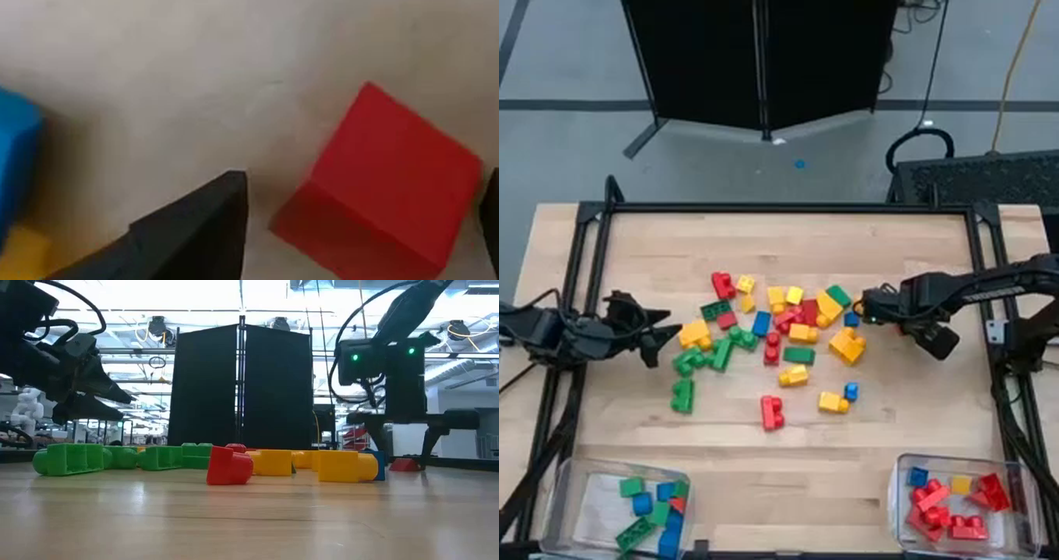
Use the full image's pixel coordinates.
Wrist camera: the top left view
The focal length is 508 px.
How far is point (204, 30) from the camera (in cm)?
11.2
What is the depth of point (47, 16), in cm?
11.6
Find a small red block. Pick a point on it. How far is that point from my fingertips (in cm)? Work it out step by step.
Where the fingertips would meet: pixel (370, 186), depth ≈ 10.9 cm
Small red block: pixel (379, 193), depth ≈ 9.5 cm
Ahead = object depth - fingertip depth = 9.5 - 10.9 = -1.4 cm
Right of the fingertips ≈ 0.0 cm
Down from the fingertips ≈ -0.1 cm
Distance = √(ahead² + right² + down²) = √((-1.4)² + 0.0² + (-0.1)²) = 1.4 cm
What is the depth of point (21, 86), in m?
0.119
